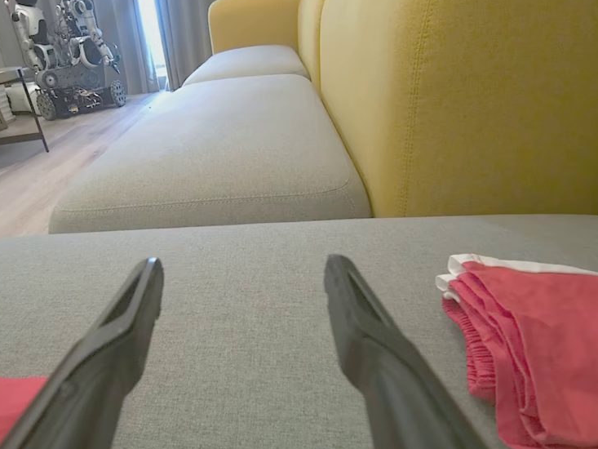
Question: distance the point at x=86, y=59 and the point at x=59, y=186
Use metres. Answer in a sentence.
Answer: It comes to 1.93 metres.

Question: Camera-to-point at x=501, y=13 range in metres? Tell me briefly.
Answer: Estimated at 0.50 metres.

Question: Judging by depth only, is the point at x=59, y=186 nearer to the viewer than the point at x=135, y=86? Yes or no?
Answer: yes

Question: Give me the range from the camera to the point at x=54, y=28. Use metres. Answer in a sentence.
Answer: The depth is 3.16 metres.

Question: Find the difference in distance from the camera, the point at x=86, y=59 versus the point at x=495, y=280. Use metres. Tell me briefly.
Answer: by 2.78 metres

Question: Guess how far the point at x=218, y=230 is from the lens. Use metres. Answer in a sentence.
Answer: The depth is 0.47 metres.

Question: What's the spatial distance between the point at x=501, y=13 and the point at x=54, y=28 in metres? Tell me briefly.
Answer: Around 3.80 metres, point to point.

